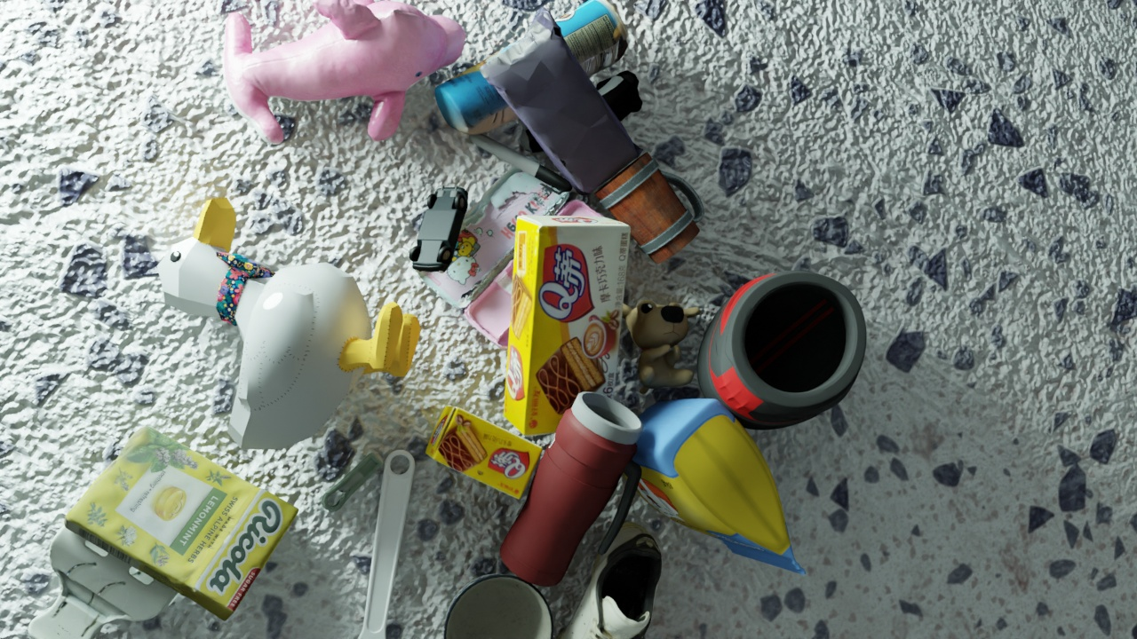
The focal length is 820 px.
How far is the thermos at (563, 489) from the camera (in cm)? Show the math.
Edge pixels: (618, 402), (522, 580)
True size across the view ≈ 21.3 cm
Size in the image = sqrt((618 - 522)^2 + (580 - 402)^2) = 202 px
Depth = focal length * true size / size in the image = 820 * 21.3 / 202 = 86.5 cm
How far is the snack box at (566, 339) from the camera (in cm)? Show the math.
Edge pixels: (566, 215), (550, 434)
True size across the view ≈ 23.7 cm
Size in the image = sqrt((566 - 550)^2 + (434 - 215)^2) = 220 px
Depth = focal length * true size / size in the image = 820 * 23.7 / 220 = 88.3 cm
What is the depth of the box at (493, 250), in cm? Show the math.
Edge pixels: (566, 193), (470, 323)
True size across the view ≈ 18.7 cm
Size in the image = sqrt((566 - 470)^2 + (323 - 193)^2) = 162 px
Depth = focal length * true size / size in the image = 820 * 18.7 / 162 = 94.7 cm
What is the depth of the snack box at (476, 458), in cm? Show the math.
Edge pixels: (434, 428), (533, 474)
True size across the view ≈ 11.8 cm
Size in the image = sqrt((533 - 434)^2 + (474 - 428)^2) = 109 px
Depth = focal length * true size / size in the image = 820 * 11.8 / 109 = 88.8 cm
